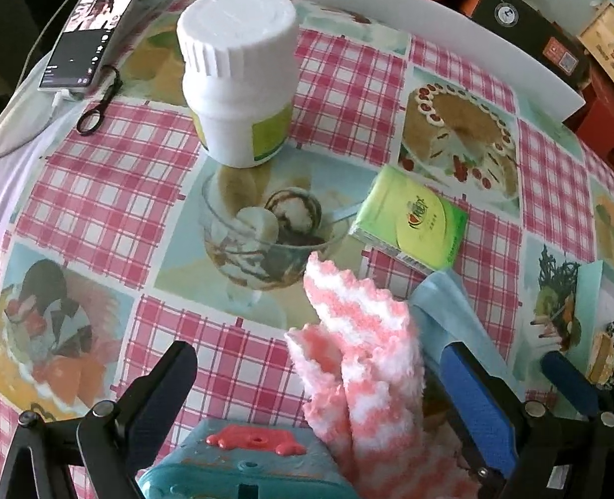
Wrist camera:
(1) please estimate depth for the point at (118,254)
A. 47.3cm B. 16.3cm C. 27.7cm D. 80.6cm
Solution: B
(2) please estimate depth for the point at (528,346)
A. 68.6cm B. 9.1cm C. 17.8cm D. 35.0cm
Solution: C
(3) please estimate depth for the point at (148,323)
A. 3.8cm B. 7.8cm C. 15.7cm D. 1.9cm
Solution: C
(4) please estimate depth for the point at (242,472)
A. 11.6cm B. 8.0cm
Solution: B
